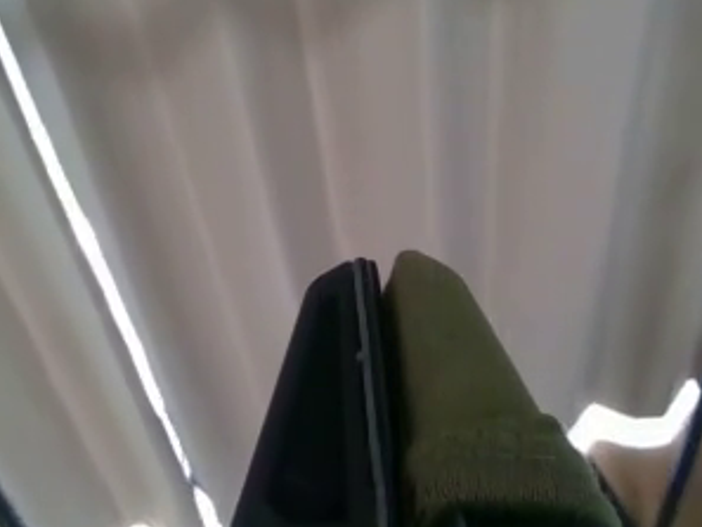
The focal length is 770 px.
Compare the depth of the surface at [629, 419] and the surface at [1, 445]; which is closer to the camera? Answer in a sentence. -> Between the surface at [629, 419] and the surface at [1, 445], the one more in the foreground is the surface at [1, 445].
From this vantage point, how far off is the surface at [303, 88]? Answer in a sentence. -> The surface at [303, 88] has a depth from the camera of 77.5 centimetres.
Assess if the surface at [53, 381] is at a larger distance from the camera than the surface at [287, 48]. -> Yes.
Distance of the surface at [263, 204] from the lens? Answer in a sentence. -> The distance from the camera to the surface at [263, 204] is 83.0 centimetres.
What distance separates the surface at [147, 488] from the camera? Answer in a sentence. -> From the lens, the surface at [147, 488] is about 111.3 centimetres away.
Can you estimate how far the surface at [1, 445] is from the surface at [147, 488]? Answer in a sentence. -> The distance from the surface at [147, 488] to the surface at [1, 445] is 22.3 centimetres.
